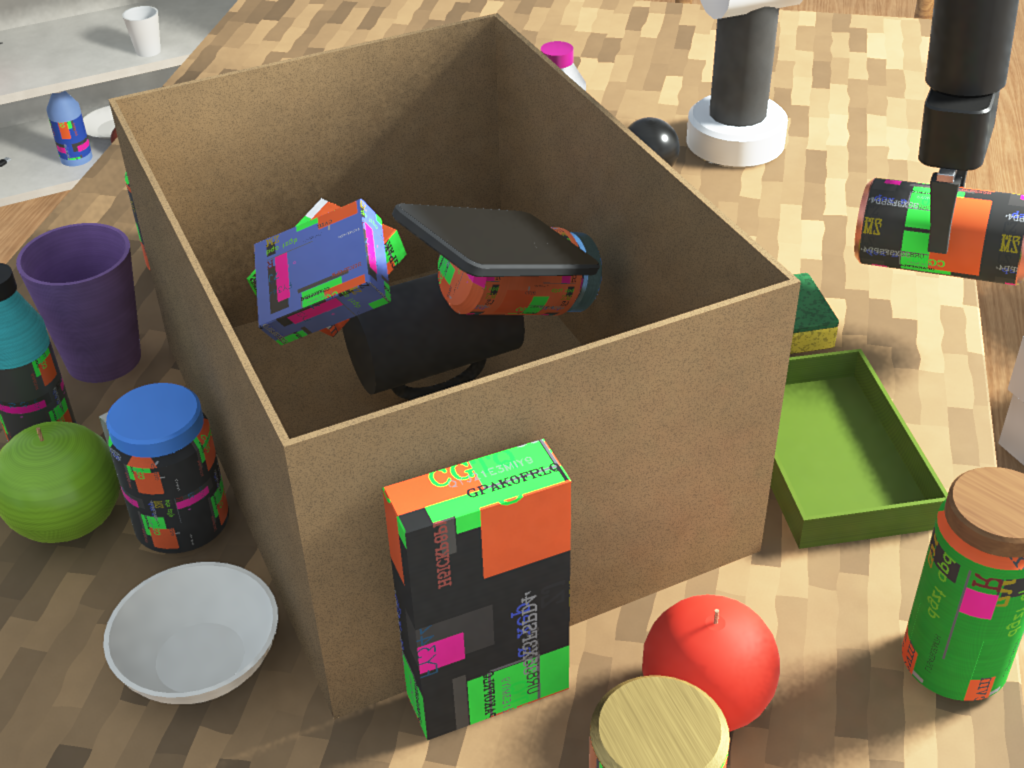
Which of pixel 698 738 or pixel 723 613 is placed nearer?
pixel 698 738

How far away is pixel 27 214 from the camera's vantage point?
2589 mm

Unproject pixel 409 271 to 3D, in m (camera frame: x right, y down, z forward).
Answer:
(-0.087, -0.096, 1.102)

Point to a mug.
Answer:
(424, 340)

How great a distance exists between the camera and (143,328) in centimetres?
106.3

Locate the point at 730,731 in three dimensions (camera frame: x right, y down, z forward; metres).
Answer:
(0.127, 0.203, 0.753)

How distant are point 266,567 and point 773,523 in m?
0.34

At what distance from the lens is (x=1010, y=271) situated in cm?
93.4

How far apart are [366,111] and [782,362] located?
0.41 meters

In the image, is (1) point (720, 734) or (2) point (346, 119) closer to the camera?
(1) point (720, 734)

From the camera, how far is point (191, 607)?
82.0cm

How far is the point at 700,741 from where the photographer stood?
1.988 feet

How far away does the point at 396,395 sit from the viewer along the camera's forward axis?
986 mm

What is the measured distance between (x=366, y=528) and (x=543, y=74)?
1.350 feet

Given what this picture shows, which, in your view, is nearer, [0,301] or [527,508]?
[527,508]

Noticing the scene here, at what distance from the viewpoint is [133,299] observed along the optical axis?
3.258ft

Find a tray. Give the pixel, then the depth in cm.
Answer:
(848, 456), 92.4 cm

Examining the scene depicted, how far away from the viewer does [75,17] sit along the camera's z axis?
2.75 m

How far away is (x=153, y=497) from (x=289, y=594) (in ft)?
0.39
